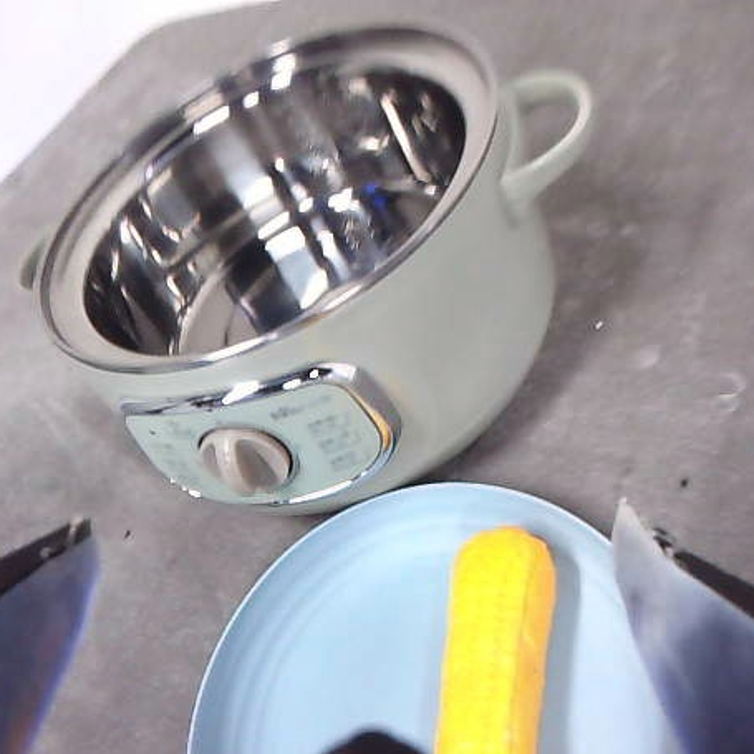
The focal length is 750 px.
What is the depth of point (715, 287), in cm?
38.5
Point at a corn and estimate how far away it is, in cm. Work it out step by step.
Location: (501, 612)
Opposite edges: (445, 657), (544, 668)
Span in the image = √((544 − 445)² + (668 − 657)²) = 100 px
True span ≈ 3.6 cm
Distance = focal length × true span ÷ span in the image = 750 × 3.6 ÷ 100 = 27.0 cm
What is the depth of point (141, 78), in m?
0.878
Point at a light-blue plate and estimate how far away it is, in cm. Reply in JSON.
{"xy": [327, 655], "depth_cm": 33.6}
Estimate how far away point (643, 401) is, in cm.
36.0
